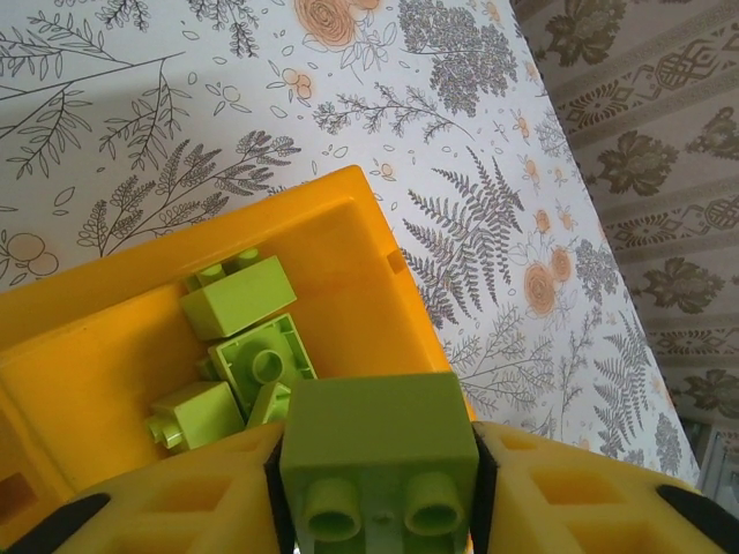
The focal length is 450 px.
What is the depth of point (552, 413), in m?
0.327
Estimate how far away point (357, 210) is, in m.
0.143
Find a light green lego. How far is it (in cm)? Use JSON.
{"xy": [378, 461], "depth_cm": 7.1}
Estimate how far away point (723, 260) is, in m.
0.429
